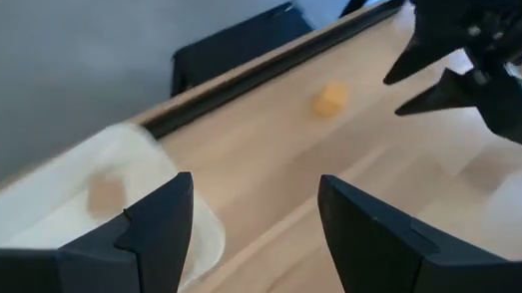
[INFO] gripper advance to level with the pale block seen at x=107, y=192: 16.6 centimetres
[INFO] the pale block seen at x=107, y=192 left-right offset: left 12.4 centimetres
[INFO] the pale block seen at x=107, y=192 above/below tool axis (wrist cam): down 10.0 centimetres
